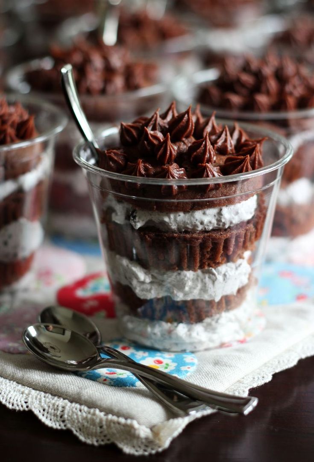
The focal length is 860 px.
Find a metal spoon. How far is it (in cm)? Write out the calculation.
Location: (90, 359)
Opposite edges: (24, 334), (251, 409)
Apparent span = √((251 − 24)² + (409 − 334)²) = 239 px
Real span ≈ 9.8 cm
Distance from the camera = focal length × real span / apparent span = 860 × 9.8 / 239 = 35.3 cm
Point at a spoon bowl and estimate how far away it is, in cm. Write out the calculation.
Location: (60, 346)
Opposite edges: (23, 332), (98, 360)
Apparent span = √((98 − 23)² + (360 − 332)²) = 80 px
Real span ≈ 3.3 cm
Distance from the camera = focal length × real span / apparent span = 860 × 3.3 / 80 = 35.5 cm
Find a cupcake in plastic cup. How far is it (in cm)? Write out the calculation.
Location: (185, 225)
Opposite edges: (183, 112), (186, 349)
Apparent span = √((186 − 183)² + (349 − 112)²) = 237 px
Real span ≈ 10.0 cm
Distance from the camera = focal length × real span / apparent span = 860 × 10.0 / 237 = 36.3 cm
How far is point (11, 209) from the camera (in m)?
0.41
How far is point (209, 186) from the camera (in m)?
0.34
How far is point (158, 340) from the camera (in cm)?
37.2
